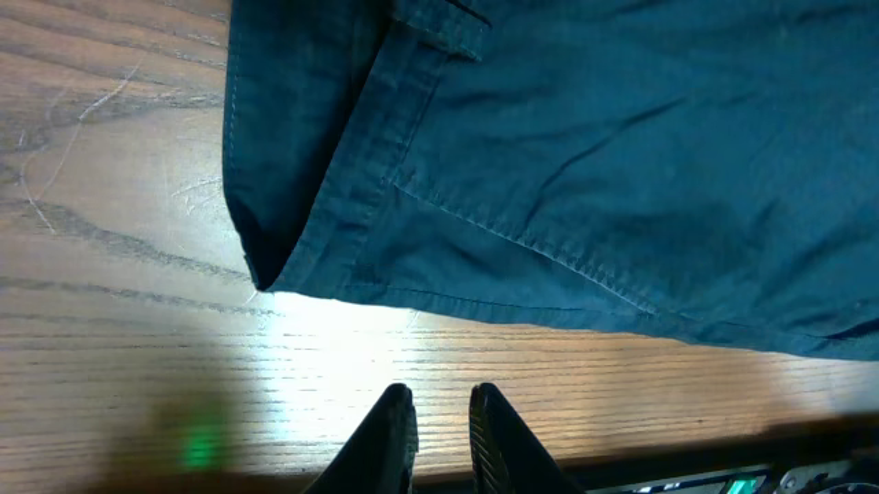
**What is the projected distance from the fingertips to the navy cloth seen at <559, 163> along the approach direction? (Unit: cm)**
11.4

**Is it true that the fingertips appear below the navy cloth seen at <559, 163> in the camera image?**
yes

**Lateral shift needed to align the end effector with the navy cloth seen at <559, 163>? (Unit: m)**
0.049 right

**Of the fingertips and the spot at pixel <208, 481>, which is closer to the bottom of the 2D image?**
the spot at pixel <208, 481>

